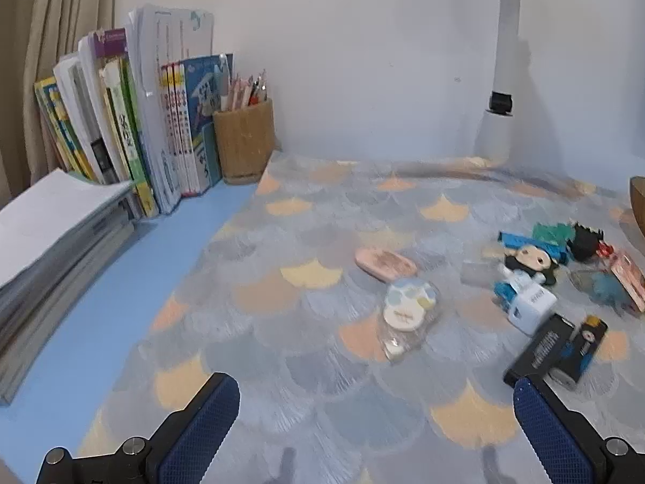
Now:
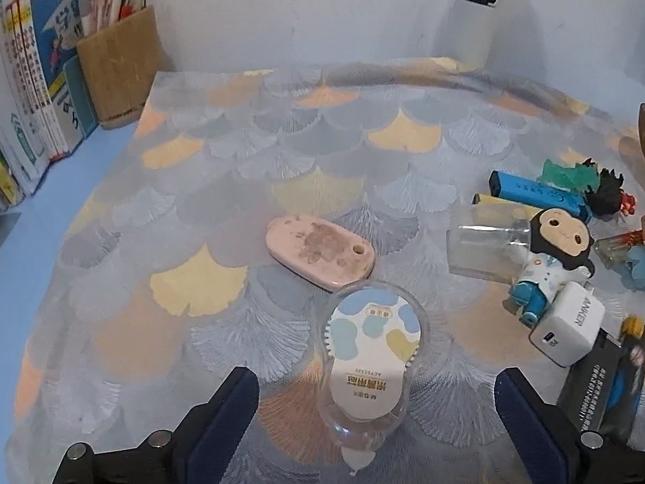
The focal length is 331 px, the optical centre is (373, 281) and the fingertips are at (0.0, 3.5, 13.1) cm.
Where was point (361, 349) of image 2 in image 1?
[402, 302]
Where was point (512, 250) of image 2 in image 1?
[499, 270]
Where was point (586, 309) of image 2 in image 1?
[540, 295]
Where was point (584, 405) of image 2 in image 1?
[537, 350]
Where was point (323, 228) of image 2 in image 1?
[388, 253]
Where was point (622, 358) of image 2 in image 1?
[577, 336]
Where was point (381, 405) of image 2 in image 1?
[409, 324]
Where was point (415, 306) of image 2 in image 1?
[435, 290]
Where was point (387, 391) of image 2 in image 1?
[414, 320]
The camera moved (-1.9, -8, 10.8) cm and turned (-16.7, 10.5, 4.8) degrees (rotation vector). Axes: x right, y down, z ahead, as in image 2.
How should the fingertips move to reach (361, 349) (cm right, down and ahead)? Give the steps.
Same point in image 1: (402, 302)
Lens distortion: small
Without the rotation = (402, 302) rotated by (16.7, -10.5, -4.8) degrees = (338, 204)
Parallax in y = 204 - 349 = -145 px
Pixels from centre = 204 - 281 = -77 px
Depth = (focal length * move down - pixels from centre * move ahead) / parallax = (331 * (-8) - (-77) * 10.8) / (-145) = (-2648 - (-831.6)) / (-145) = -1816.4 / (-145) = 12.5 cm
Right of the camera = (x - centre x) * depth / focal length = (361 - 373) * 12.5 / 331 = -0.5 cm
Down from the camera = (y - centre y) * depth / focal length = (349 - 281) * 12.5 / 331 = 2.6 cm
From the fingertips = (right, down, depth) - fingertips = (-0.5, 2.6, 12.5) - (0.0, 3.5, 13.1) = (-0.5, -0.9, -0.6) cm
If I closed now, would that point be between the fingertips? yes
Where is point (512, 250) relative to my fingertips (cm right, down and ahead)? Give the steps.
Same point in image 1: (499, 270)
Lens distortion: small
Without the rotation = (499, 270) rotated by (16.7, -10.5, -4.8) degrees = (433, 164)
Parallax in y = 164 - 250 = -86 px
Pixels from centre = 164 - 281 = -117 px
Depth = (focal length * move down - pixels from centre * move ahead) / parallax = (331 * (-8) - (-117) * 10.8) / (-86) = (-2648 - (-1263.6)) / (-86) = -1384.4 / (-86) = 16.1 cm
Right of the camera: about 7.2 cm
Down from the camera: about -1.6 cm
From the fingertips = (right, down, depth) - fingertips = (7.2, -1.6, 16.1) - (0.0, 3.5, 13.1) = (7.2, -5.1, 3.0) cm
If I closed now, would that point be between the fingertips? no
